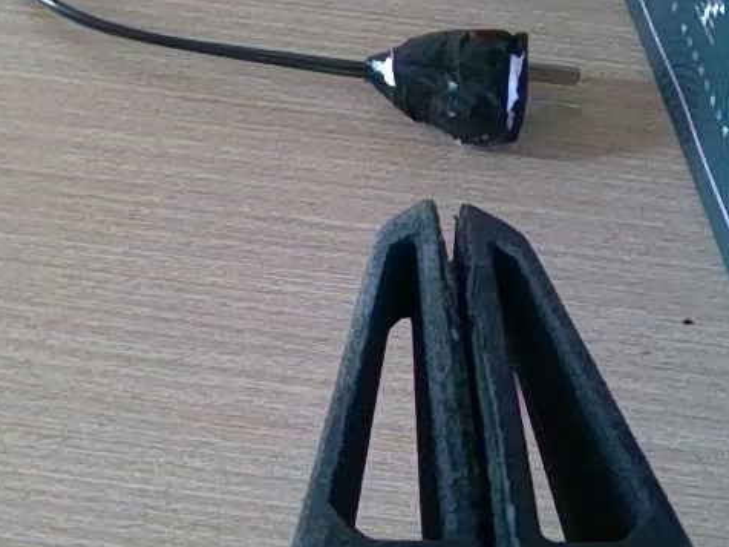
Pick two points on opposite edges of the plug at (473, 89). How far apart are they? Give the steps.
Real size: about 3.1 cm
Edge pixels: (473, 29), (473, 143)
Size in the image = 143 - 29 = 114 px
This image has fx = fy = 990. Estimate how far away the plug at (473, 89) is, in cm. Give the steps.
Depth = focal length * real size / size in the image = 990 * 3.1 / 114 = 26.9 cm
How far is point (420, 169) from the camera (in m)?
0.280
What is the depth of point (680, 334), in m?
0.259
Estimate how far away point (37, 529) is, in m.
0.225
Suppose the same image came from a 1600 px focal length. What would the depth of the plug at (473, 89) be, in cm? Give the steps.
Depth = focal length * real size / size in the image = 1600 * 3.1 / 114 = 43.5 cm
